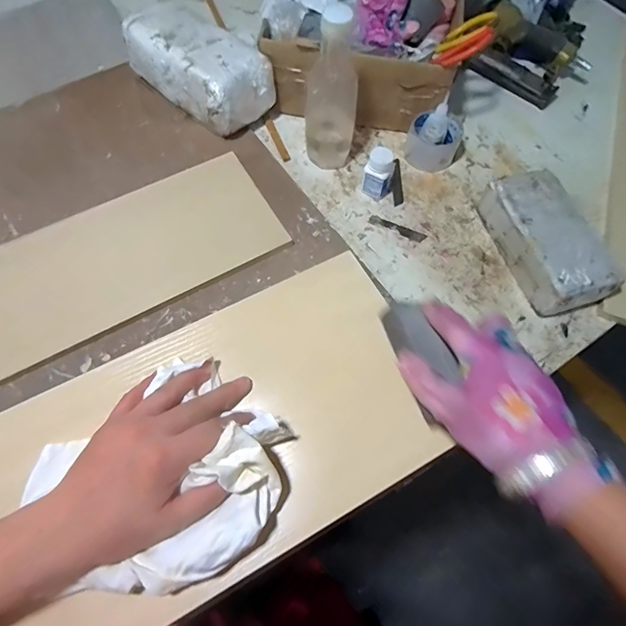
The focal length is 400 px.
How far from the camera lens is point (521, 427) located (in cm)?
24.8

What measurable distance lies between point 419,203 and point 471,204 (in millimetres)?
86

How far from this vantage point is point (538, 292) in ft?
1.820

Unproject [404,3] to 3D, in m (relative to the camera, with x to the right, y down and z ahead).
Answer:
(0.159, -0.538, 0.700)

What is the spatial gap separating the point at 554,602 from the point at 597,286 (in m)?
0.849

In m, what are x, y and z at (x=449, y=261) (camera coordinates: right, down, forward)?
(0.209, -0.079, 0.614)

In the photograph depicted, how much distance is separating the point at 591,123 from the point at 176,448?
2.919 feet

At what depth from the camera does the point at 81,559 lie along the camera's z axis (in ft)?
0.819

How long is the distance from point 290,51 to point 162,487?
0.663 metres

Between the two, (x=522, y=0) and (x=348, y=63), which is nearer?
(x=348, y=63)

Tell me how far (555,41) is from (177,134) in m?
0.720

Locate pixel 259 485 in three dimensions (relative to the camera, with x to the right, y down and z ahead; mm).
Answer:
(-38, 123, 285)

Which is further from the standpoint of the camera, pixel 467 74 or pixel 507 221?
pixel 467 74

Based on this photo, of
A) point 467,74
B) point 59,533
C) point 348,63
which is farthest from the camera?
point 467,74

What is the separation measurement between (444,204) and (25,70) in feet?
2.885

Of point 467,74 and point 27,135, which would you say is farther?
point 467,74

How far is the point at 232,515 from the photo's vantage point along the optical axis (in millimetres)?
273

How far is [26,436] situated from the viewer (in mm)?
323

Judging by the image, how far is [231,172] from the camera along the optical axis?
641 mm

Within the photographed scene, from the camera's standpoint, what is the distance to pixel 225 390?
1.053 feet

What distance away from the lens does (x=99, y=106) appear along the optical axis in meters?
0.716

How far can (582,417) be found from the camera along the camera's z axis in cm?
150.1

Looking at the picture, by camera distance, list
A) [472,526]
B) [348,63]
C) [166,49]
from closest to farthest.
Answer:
[348,63]
[166,49]
[472,526]
